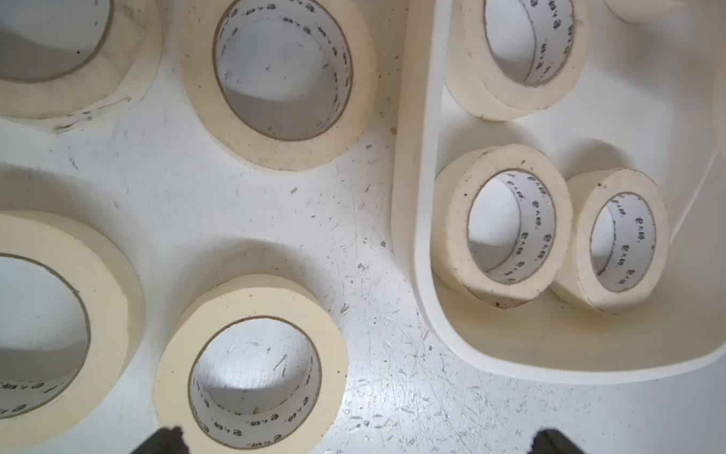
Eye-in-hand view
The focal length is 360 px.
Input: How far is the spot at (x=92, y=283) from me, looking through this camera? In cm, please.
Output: 18.7 cm.
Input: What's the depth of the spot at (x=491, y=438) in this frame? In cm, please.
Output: 32.5 cm.
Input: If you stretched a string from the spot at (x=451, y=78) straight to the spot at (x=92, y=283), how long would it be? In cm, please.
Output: 26.0 cm.
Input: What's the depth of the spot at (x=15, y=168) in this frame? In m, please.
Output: 0.201 m.
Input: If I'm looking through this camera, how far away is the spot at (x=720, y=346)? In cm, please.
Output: 27.8 cm.
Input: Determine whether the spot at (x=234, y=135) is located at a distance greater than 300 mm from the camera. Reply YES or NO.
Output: NO.
